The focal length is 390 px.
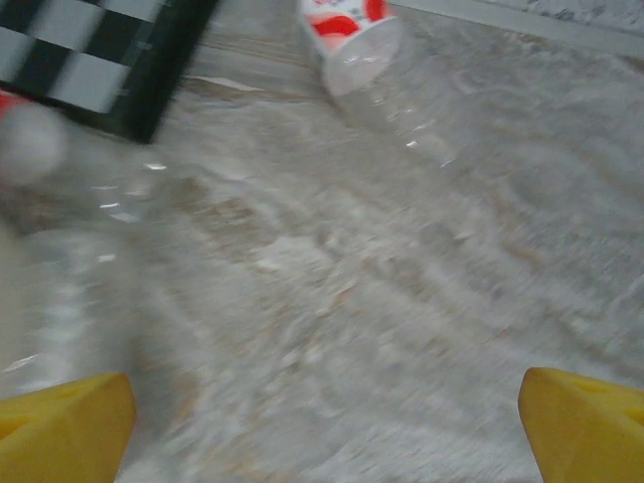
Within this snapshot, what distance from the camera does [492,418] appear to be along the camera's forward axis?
0.26m

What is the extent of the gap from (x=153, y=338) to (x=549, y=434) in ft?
0.86

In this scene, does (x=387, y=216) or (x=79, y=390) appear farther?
(x=387, y=216)

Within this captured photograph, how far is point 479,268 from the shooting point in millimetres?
282

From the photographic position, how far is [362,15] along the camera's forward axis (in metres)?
0.26

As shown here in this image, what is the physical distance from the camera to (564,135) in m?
0.30

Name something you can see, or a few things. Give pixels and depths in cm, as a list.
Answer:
- red-label bottle (347,34): 25.7 cm
- checkered board (102,60): 28.4 cm

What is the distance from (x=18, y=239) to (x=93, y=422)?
0.963 feet

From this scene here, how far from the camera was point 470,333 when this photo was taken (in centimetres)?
27.3

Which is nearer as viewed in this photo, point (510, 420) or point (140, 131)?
point (510, 420)

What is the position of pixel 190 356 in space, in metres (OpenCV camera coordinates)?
(-0.094, 0.081, 0.277)

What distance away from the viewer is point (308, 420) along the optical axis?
26.6 centimetres

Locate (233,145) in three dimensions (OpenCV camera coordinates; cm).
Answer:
(-7.1, -7.6, 31.0)

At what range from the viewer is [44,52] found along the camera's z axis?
287 mm

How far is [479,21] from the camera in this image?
33.2 cm

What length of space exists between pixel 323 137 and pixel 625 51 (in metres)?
0.26

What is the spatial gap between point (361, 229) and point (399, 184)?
4.6cm
